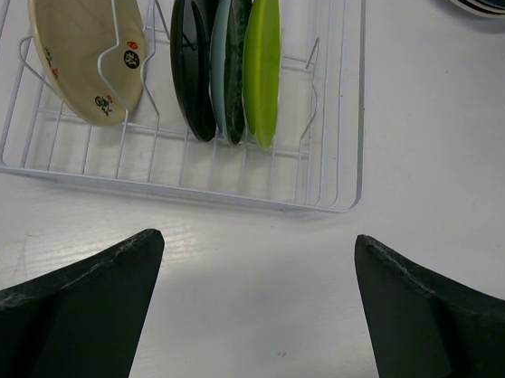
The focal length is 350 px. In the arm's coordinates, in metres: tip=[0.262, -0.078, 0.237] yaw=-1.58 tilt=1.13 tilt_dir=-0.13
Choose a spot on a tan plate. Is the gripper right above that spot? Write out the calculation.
Tan plate: pixel (70, 12)
Going straight down, the gripper lands at: (212, 268)
Offset right in the image ≈ -0.131 m
Offset up in the image ≈ 0.191 m
Image right, in the arm's axes = (cos(yaw), sin(yaw)) = (cos(-1.58), sin(-1.58)) = (-0.009, -1.000)
Image up, in the arm's axes = (-sin(yaw), cos(yaw)) = (1.000, -0.009)
Move = offset right × image right + offset up × image up = -0.131 × (-0.009, -1.000) + 0.191 × (1.000, -0.009) = (0.192, 0.129) m
Goal = tip + move = (0.262, -0.078) + (0.192, 0.129) = (0.454, 0.051) m
Distance to move = √(0.192² + 0.129²) = 0.231 m
Lined up (within 0.02 m)? 0.231 ≥ 0.02, so no
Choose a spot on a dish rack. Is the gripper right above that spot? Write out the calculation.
Dish rack: pixel (32, 137)
Going straight down, the gripper lands at: (212, 268)
Offset right in the image ≈ -0.183 m
Offset up in the image ≈ 0.122 m
Image right, in the arm's axes = (cos(yaw), sin(yaw)) = (cos(-1.58), sin(-1.58)) = (-0.009, -1.000)
Image up, in the arm's axes = (-sin(yaw), cos(yaw)) = (1.000, -0.009)
Move = offset right × image right + offset up × image up = -0.183 × (-0.009, -1.000) + 0.122 × (1.000, -0.009) = (0.124, 0.182) m
Goal = tip + move = (0.262, -0.078) + (0.124, 0.182) = (0.386, 0.104) m
Distance to move = √(0.124² + 0.182²) = 0.220 m
Lined up (within 0.02 m)? 0.220 ≥ 0.02, so no
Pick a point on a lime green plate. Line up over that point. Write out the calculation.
Lime green plate: pixel (262, 71)
Going straight down, the gripper lands at: (212, 268)
Offset right in the image ≈ 0.020 m
Offset up in the image ≈ 0.145 m
Image right, in the arm's axes = (cos(yaw), sin(yaw)) = (cos(-1.58), sin(-1.58)) = (-0.009, -1.000)
Image up, in the arm's axes = (-sin(yaw), cos(yaw)) = (1.000, -0.009)
Move = offset right × image right + offset up × image up = 0.020 × (-0.009, -1.000) + 0.145 × (1.000, -0.009) = (0.145, -0.021) m
Goal = tip + move = (0.262, -0.078) + (0.145, -0.021) = (0.407, -0.099) m
Distance to move = √(0.145² + (-0.021)²) = 0.147 m
Lined up already (within 0.02 m)? 0.147 ≥ 0.02, so no
